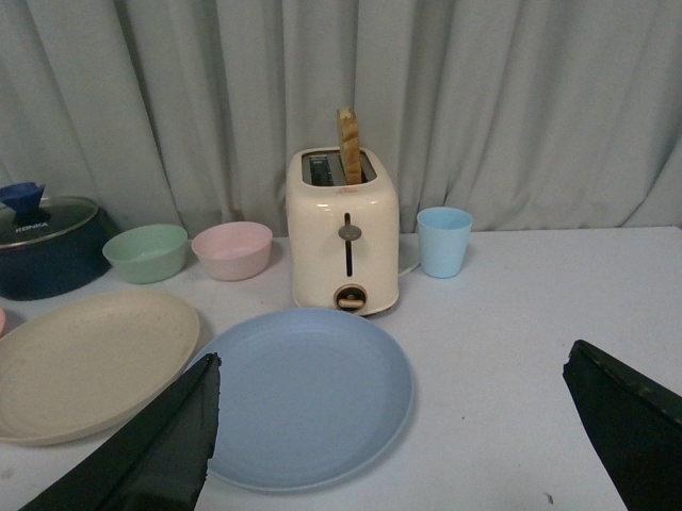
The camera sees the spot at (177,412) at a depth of 8 cm.
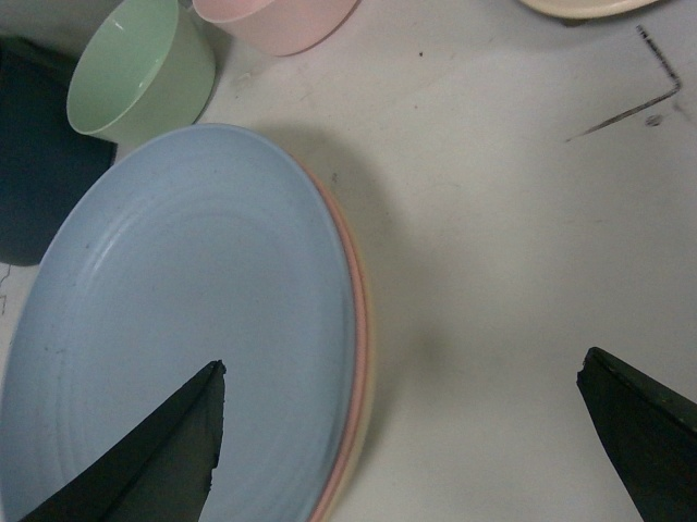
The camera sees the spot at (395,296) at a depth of 19 cm.
